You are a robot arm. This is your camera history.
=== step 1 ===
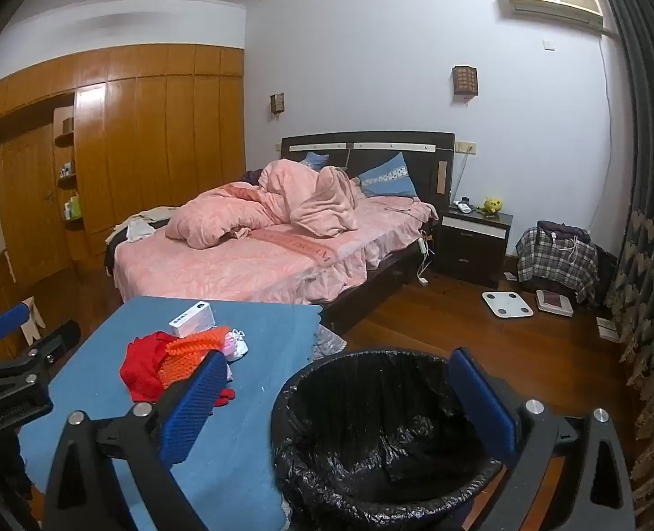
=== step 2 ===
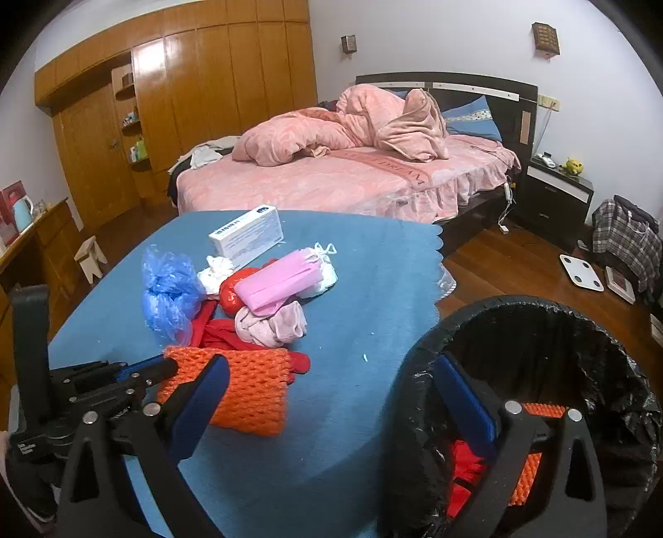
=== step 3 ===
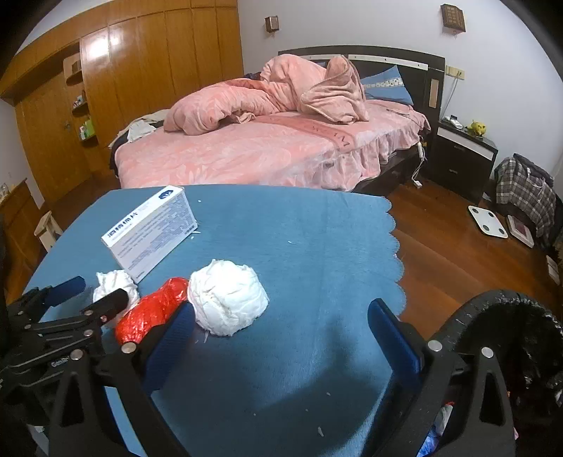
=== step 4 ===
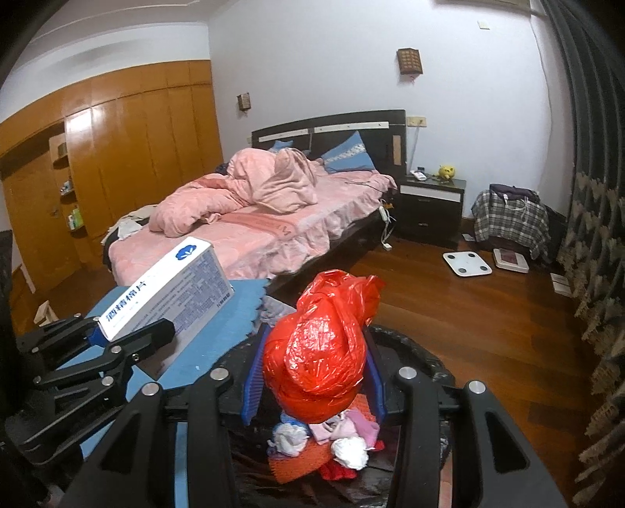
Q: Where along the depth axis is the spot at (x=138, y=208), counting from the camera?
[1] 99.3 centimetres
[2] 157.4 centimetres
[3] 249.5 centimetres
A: 3
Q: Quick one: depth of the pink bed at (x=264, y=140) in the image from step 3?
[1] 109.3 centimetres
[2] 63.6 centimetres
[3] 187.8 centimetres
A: 2
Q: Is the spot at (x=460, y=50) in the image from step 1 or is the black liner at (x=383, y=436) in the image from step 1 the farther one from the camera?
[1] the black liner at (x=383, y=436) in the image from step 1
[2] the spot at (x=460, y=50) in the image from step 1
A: 2
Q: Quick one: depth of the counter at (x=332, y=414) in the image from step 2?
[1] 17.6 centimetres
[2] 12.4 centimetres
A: 1
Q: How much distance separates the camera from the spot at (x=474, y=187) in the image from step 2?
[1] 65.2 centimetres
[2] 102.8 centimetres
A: 2
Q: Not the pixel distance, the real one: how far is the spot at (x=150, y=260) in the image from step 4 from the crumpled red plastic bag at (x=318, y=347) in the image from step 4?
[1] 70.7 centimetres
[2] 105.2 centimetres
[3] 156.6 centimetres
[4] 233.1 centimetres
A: 2
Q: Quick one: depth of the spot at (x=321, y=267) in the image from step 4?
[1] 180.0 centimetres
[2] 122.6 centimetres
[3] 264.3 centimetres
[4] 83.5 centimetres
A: 2
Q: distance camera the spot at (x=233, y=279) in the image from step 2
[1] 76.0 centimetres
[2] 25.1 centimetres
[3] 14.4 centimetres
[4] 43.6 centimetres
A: 2
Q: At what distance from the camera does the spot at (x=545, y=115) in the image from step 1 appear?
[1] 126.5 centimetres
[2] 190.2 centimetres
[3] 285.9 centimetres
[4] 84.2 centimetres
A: 1
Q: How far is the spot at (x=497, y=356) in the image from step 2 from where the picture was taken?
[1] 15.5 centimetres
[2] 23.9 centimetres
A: 2
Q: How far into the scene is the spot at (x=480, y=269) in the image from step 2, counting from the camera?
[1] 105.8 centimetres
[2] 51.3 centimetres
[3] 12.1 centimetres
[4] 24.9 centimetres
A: 1
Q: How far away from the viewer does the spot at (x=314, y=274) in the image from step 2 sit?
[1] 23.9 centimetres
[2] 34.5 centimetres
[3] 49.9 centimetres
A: 1
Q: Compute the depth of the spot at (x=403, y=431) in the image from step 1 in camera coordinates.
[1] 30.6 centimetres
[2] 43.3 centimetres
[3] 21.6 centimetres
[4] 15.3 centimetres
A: 2
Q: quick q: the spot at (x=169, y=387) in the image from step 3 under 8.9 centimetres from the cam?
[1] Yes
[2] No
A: 2
